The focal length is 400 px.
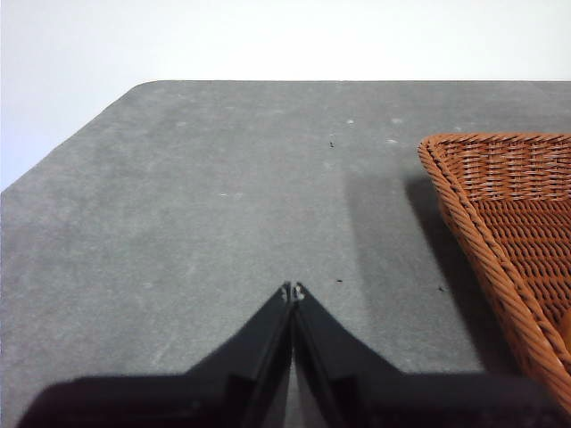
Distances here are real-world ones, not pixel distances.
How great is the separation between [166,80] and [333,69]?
1.017ft

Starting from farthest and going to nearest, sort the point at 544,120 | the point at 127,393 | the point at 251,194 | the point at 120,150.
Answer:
the point at 544,120, the point at 120,150, the point at 251,194, the point at 127,393

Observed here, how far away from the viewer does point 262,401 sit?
8.0 cm

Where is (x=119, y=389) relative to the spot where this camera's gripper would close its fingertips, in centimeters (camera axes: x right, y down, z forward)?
(-2.3, -0.4, -7.9)

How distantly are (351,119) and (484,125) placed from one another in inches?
7.07

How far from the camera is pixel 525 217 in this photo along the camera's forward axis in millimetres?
353

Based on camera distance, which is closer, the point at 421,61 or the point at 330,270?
the point at 330,270

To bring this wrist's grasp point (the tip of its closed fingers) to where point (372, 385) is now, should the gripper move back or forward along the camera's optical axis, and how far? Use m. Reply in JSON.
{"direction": "back", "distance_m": 0.078}

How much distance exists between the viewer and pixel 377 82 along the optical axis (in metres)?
0.735

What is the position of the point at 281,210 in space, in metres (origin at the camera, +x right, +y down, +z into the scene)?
(-0.010, -0.003, 0.383)

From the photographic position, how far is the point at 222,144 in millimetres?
511

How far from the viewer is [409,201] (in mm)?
395

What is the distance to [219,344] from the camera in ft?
0.838

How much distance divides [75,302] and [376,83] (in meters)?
0.615

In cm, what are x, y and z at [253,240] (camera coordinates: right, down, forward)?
(-3.3, 2.2, 34.6)

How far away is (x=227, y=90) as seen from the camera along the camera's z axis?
0.703 meters

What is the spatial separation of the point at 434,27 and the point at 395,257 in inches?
21.04

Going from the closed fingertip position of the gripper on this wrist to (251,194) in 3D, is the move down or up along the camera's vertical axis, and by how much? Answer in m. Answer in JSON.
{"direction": "up", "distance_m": 0.047}

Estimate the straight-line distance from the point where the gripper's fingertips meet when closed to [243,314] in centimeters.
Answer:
15.3

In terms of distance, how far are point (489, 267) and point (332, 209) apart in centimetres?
18.1

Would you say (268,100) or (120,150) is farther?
(268,100)

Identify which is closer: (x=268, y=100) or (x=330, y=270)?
(x=330, y=270)

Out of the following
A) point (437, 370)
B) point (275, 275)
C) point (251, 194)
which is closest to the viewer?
point (437, 370)

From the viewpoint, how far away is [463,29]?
0.694 meters

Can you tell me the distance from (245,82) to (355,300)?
0.565 m

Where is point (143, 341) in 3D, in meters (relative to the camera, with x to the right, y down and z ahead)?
(-0.095, 0.081, 0.259)

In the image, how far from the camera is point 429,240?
343mm
